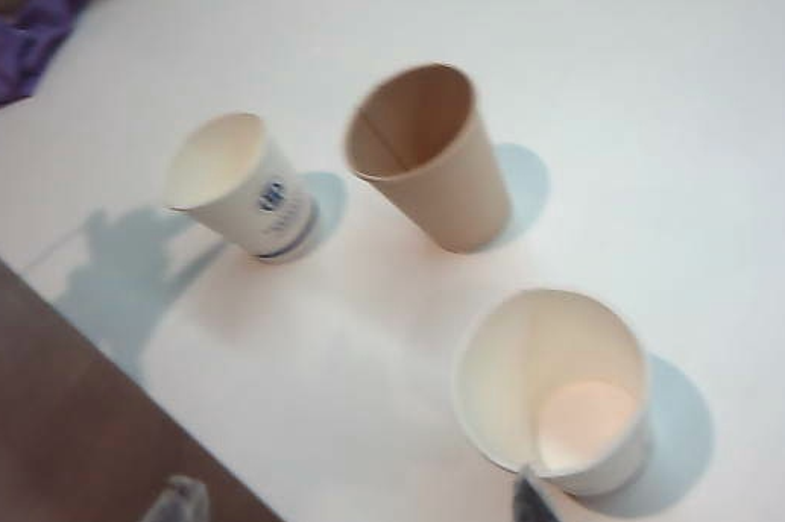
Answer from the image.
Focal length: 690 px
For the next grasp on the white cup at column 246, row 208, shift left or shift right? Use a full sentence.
To reach the white cup at column 246, row 208, the hand has to go left.
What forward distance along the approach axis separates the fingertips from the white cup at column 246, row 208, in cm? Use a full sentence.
The along-axis distance from the fingertips to the white cup at column 246, row 208 works out to 27.7 cm.
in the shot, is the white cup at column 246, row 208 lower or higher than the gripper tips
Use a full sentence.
In the shot, the white cup at column 246, row 208 appears higher than the gripper tips.
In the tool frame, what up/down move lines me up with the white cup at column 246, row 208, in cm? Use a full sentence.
The TCP, moving up or down in the gripper's own frame to center on the white cup at column 246, row 208, needs to go 12.3 cm down.
